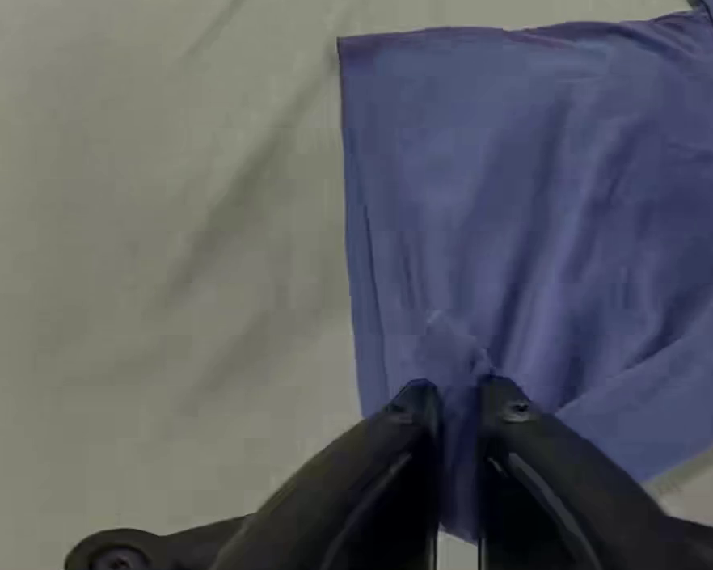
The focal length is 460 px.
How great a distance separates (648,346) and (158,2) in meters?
0.54

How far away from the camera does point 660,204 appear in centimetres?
25.6

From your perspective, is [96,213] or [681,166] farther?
[96,213]

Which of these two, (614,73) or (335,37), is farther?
(335,37)

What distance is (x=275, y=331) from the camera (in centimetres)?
27.5

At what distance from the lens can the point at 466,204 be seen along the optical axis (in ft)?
0.91

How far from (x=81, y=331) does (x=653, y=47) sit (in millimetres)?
508

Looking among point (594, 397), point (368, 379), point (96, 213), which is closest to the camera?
point (594, 397)

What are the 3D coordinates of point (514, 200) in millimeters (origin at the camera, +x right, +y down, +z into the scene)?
(99, -52, 273)

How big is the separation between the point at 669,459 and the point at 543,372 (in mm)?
110

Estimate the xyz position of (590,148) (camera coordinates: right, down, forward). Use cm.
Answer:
(15.9, -9.0, 27.4)

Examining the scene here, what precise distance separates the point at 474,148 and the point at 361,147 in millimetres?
78

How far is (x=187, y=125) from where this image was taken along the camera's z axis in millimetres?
338

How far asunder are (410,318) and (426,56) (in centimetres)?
20.9

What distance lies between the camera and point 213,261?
0.968ft

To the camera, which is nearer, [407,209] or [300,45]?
[407,209]

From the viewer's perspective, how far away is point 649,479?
211mm

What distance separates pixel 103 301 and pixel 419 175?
0.23m

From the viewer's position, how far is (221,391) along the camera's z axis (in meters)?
0.27

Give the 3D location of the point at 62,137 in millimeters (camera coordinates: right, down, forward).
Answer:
(-274, -115, 357)

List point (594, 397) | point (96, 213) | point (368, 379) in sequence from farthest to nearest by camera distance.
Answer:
point (96, 213), point (368, 379), point (594, 397)

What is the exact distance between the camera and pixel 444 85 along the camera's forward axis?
312 millimetres

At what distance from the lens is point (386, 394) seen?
0.831ft
